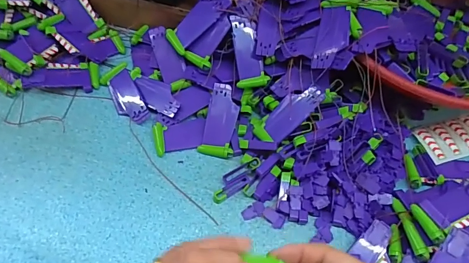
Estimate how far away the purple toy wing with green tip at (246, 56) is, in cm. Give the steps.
Edge pixels: (244, 17), (252, 87)
True size ≈ 8.7 cm
Size in pixels = √((252 − 244)² + (87 − 17)²) = 70 px
Focal length ≈ 360 px
Depth = focal length × true size ÷ size in pixels = 360 × 8.7 ÷ 70 = 44.7 cm
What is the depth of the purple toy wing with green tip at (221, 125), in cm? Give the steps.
Edge pixels: (229, 84), (211, 155)
True size ≈ 9.0 cm
Size in pixels = √((229 − 211)² + (155 − 84)²) = 73 px
Depth = focal length × true size ÷ size in pixels = 360 × 9.0 ÷ 73 = 44.4 cm
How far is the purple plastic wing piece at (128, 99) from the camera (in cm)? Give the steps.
Edge pixels: (117, 74), (142, 123)
True size ≈ 7.0 cm
Size in pixels = √((142 − 117)² + (123 − 74)²) = 55 px
Depth = focal length × true size ÷ size in pixels = 360 × 7.0 ÷ 55 = 45.8 cm
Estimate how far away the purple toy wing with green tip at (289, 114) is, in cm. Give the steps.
Edge pixels: (259, 139), (320, 89)
True size ≈ 9.4 cm
Size in pixels = √((320 − 259)² + (139 − 89)²) = 79 px
Depth = focal length × true size ÷ size in pixels = 360 × 9.4 ÷ 79 = 42.8 cm
